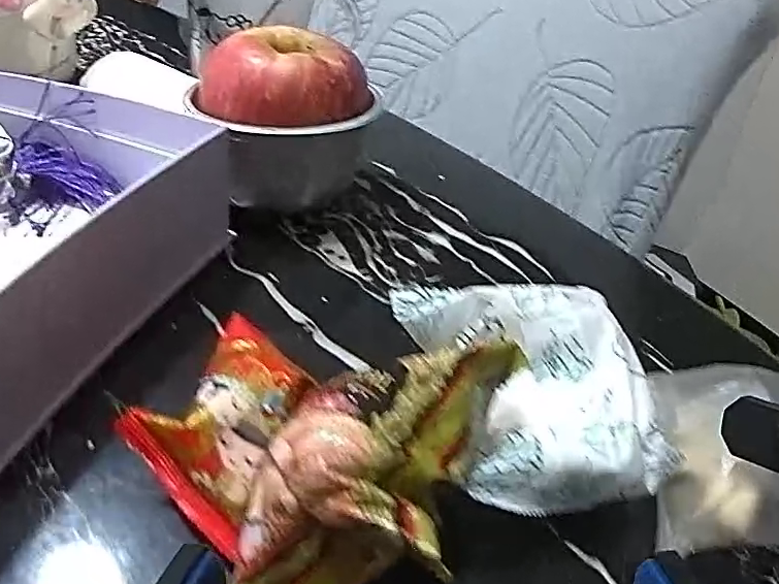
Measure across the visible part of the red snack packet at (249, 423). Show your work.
Real size ≈ 5.5 cm
Opposite edges: (169, 495), (305, 374)
Size in pixels = √((305 - 169)² + (495 - 374)²) = 182 px
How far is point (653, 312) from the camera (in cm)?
30.4
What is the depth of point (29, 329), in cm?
17.2
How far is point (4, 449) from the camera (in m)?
0.177
